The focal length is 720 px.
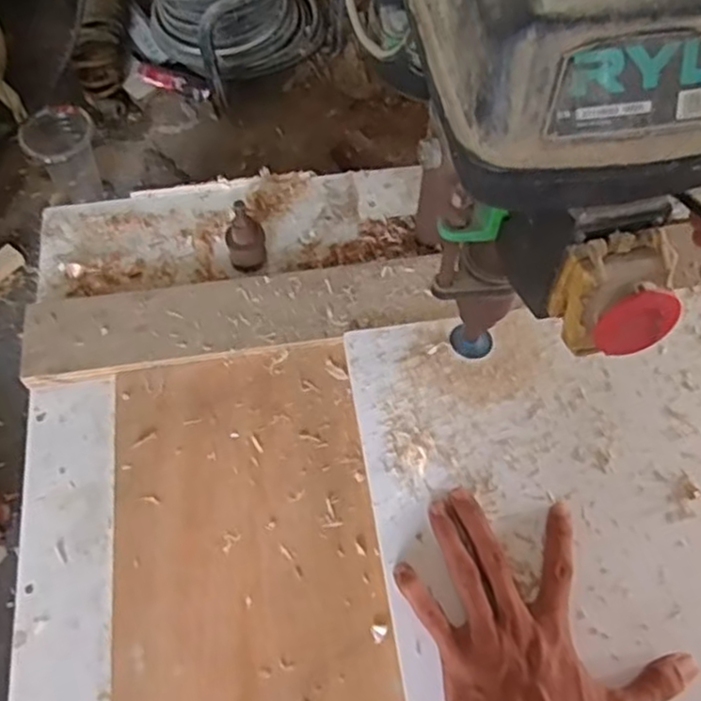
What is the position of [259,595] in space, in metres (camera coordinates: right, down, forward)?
(-0.065, 0.173, 0.517)

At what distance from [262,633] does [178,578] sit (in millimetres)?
71

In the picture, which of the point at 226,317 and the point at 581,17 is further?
the point at 226,317

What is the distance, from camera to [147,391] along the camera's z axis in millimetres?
586

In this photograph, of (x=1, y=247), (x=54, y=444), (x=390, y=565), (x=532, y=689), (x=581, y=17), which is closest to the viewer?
(x=581, y=17)

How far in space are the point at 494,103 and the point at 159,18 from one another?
0.90m

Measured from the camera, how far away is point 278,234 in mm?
671

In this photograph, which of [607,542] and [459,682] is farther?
[607,542]

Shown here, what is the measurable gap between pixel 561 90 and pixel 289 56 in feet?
2.79

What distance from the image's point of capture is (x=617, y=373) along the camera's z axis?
583mm

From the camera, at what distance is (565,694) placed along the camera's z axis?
0.44 m

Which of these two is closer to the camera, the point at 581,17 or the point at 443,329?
the point at 581,17

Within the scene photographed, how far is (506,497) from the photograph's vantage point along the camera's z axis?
0.53 metres

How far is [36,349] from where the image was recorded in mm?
595

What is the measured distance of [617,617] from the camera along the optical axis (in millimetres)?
496

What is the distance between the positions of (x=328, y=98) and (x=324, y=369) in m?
0.60

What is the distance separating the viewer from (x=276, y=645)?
1.651 feet

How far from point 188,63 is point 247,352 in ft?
2.01

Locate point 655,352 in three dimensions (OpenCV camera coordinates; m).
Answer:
(0.248, 0.001, 0.590)

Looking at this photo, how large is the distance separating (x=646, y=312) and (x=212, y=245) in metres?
0.44

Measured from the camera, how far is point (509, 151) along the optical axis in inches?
11.27

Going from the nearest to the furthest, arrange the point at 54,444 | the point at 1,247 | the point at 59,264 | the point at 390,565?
the point at 390,565, the point at 54,444, the point at 59,264, the point at 1,247

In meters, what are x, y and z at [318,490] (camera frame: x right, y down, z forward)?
(-0.025, 0.106, 0.553)
